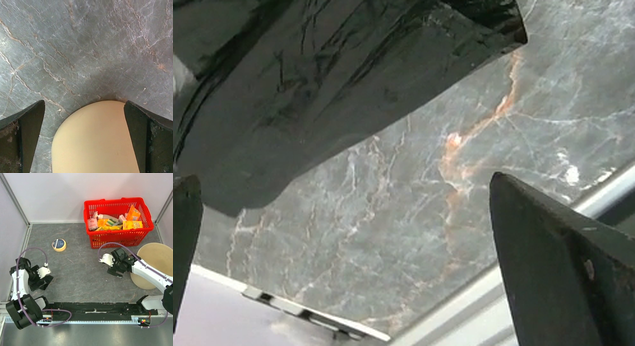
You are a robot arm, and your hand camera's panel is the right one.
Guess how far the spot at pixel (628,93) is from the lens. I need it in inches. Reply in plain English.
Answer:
From the lens, the spot at pixel (628,93) is about 7.5 in away.
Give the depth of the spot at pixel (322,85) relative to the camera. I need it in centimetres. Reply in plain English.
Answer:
The estimated depth of the spot at pixel (322,85) from the camera is 15.5 cm.
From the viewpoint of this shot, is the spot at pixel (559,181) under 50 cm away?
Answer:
Yes
